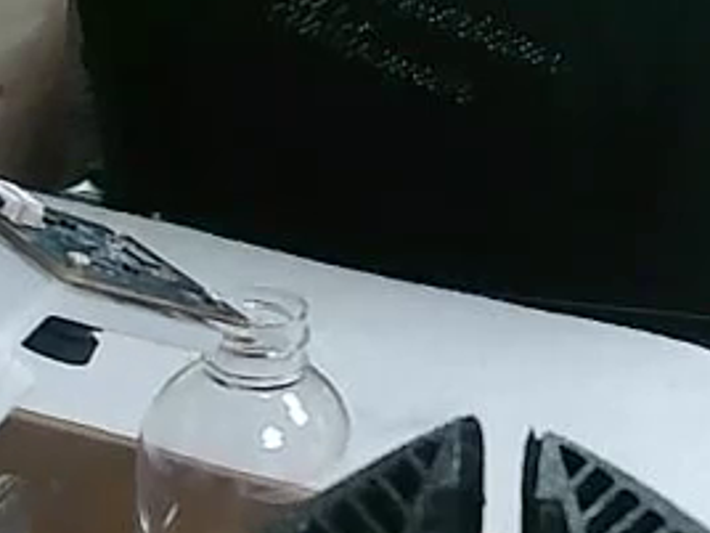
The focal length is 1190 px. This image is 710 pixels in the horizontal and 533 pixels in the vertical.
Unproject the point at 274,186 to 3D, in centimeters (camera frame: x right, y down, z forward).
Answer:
(-4.8, -4.8, 74.2)

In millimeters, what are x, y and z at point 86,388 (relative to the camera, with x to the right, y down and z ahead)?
(-83, 38, 395)

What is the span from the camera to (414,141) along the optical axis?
69.0 centimetres

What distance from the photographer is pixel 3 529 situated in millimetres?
330

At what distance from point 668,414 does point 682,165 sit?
0.28 metres

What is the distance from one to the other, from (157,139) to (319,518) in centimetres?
65.4

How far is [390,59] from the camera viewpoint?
2.183 ft

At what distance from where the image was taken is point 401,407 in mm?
403

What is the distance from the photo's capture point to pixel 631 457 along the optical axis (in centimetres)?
39.9

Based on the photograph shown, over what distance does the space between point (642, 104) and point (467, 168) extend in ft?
0.36

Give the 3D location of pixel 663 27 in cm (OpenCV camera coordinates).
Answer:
(15.9, -12.5, 60.7)

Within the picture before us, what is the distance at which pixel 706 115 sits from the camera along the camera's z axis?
0.63 metres

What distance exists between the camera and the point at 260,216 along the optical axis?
0.75 m

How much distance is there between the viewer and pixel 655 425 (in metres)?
0.41

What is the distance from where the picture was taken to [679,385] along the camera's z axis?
437 mm
